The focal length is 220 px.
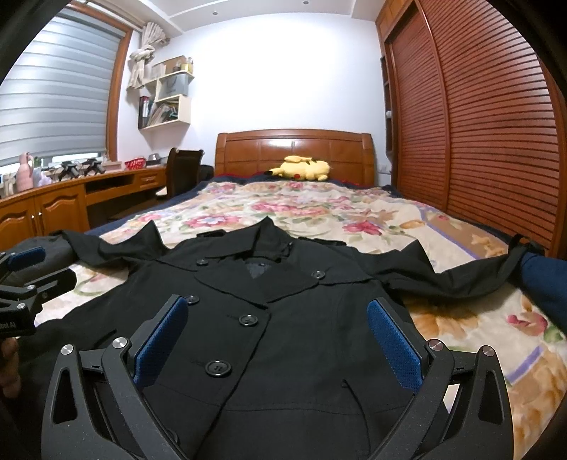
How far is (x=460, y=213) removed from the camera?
2.317 feet

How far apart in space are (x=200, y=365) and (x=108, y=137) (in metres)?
2.149

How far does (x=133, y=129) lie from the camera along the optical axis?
1.673 m

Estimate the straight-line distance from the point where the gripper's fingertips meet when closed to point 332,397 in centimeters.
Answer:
10.1

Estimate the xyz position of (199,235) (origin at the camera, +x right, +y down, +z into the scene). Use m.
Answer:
(-0.192, 0.003, 0.515)

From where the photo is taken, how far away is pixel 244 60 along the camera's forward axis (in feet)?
5.438

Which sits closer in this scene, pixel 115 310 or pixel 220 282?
pixel 115 310

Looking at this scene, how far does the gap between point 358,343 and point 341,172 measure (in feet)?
5.811

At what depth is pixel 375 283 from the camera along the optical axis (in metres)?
0.297

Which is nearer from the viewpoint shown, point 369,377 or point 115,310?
point 369,377

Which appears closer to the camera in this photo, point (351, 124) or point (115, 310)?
point (115, 310)

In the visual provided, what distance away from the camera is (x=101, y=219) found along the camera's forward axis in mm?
1115

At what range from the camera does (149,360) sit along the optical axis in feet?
0.209

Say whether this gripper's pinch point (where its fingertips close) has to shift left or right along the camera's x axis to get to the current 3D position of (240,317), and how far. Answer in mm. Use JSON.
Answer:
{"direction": "left", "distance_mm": 47}

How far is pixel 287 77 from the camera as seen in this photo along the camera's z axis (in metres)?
1.684

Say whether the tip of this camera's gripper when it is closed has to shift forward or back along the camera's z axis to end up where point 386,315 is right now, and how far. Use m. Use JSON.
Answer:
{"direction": "back", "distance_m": 0.039}

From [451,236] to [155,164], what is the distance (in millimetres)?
2449

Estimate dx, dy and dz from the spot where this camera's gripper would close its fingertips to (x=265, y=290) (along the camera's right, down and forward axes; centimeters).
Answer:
(-1.9, 4.9, 19.8)

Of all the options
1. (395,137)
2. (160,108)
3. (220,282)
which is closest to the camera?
(220,282)

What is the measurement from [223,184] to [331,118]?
1156mm

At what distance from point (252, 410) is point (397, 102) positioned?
185.0 centimetres

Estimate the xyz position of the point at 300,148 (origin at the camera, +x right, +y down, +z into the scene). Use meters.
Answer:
(0.203, -0.753, 1.794)

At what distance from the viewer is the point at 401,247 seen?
484 mm

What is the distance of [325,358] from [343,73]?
225.6 centimetres

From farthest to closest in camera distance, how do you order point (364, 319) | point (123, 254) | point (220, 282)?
point (123, 254) > point (220, 282) > point (364, 319)

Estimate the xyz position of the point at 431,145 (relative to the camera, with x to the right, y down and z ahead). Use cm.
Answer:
(85.6, -49.4, 91.6)

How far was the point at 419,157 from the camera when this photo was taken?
3.566 feet
